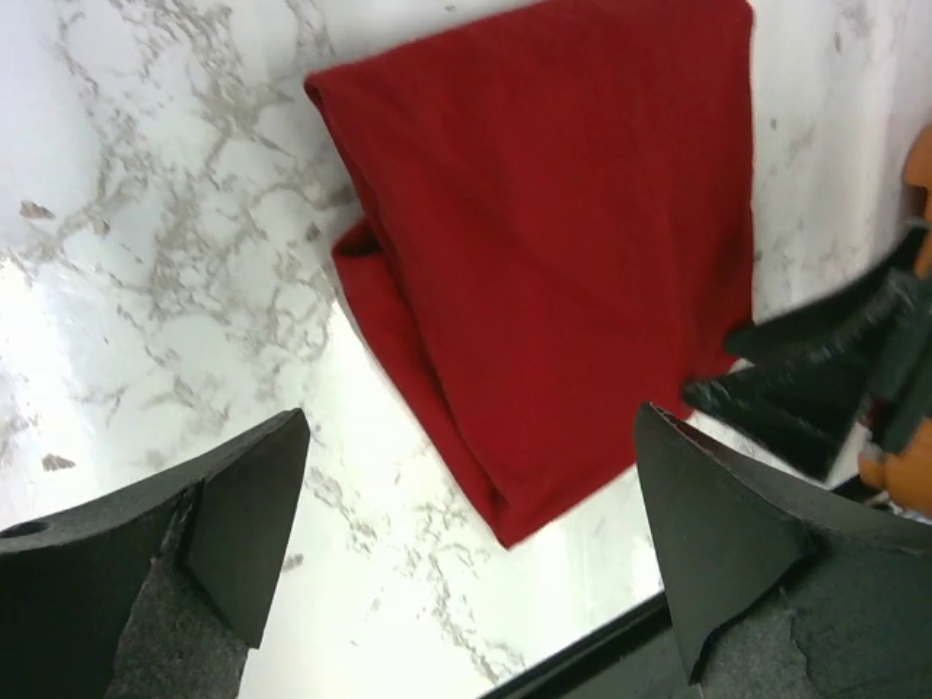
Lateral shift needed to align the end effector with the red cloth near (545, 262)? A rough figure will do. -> Centering the tool tip on the red cloth near (545, 262) calls for a sideways translation of 3 cm to the right.
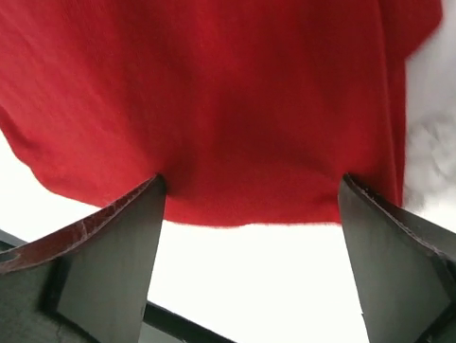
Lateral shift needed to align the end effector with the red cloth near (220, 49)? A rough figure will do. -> Centering the tool tip on the red cloth near (220, 49) calls for a sideways translation of 1 cm to the left.
